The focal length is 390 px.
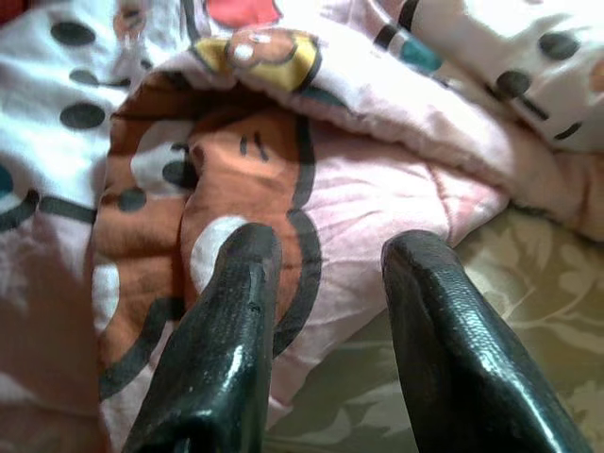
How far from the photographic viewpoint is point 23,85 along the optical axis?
0.22m

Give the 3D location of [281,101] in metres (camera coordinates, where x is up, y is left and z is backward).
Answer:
(0.067, 0.011, -0.203)

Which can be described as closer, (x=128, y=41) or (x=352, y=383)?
(x=352, y=383)

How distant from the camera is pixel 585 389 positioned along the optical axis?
0.21 m

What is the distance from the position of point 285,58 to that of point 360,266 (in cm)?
11.5

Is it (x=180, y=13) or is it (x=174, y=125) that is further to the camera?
(x=180, y=13)

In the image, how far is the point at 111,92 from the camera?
0.23 metres

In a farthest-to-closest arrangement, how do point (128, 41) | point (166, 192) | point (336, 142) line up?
point (128, 41) > point (336, 142) > point (166, 192)

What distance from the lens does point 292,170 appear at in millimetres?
198

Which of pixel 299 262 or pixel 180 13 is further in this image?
pixel 180 13

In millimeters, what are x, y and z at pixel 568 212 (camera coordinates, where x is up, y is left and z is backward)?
(9, -166, -234)

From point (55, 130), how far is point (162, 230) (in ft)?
0.31

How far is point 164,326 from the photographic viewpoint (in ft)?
0.54

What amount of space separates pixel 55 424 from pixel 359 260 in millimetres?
174

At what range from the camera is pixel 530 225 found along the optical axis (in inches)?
9.32

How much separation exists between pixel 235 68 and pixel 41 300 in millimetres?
150

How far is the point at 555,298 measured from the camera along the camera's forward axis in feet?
0.71

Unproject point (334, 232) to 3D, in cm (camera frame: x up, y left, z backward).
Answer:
(-0.3, -1.5, -18.0)

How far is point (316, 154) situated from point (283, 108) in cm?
3.3

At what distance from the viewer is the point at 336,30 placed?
25.6cm

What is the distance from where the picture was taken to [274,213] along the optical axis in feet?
0.59

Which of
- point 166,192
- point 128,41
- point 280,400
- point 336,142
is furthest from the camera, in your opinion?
point 128,41

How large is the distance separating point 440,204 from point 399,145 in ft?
0.13
